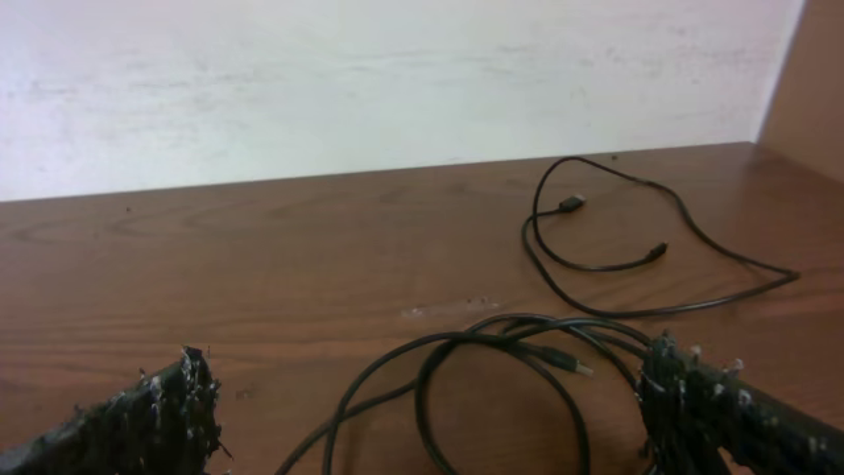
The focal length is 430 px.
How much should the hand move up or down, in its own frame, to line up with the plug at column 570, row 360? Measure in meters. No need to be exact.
0.13 down
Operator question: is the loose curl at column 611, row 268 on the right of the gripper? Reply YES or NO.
YES.
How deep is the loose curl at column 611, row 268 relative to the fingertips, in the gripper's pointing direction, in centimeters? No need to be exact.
27
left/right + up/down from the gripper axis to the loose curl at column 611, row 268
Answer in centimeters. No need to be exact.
18 right; 12 down
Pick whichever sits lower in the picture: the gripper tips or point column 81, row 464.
Point column 81, row 464.
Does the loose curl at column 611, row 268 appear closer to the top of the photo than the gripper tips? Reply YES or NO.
YES.
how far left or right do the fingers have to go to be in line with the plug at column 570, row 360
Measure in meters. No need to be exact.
0.11 right
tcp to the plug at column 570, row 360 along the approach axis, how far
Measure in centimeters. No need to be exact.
16
